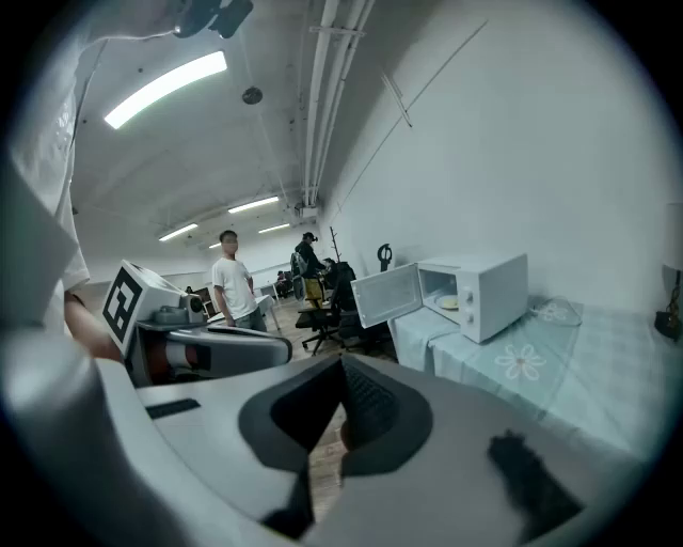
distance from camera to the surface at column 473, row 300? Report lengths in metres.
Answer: 0.41 m.
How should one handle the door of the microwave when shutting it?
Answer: Swing it gently on its hinge.
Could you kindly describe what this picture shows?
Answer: The picture shows a wide-angle indoor view past a grey gripper towards a white microwave with its door open on a cloth-covered table, with people and office chairs in the background.
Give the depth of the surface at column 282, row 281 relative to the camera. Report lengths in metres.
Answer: 5.00 m.
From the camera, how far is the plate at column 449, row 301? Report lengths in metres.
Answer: 0.66 m.
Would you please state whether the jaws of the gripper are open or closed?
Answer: The gripper appears to be open, with a gap visible between its jaws.
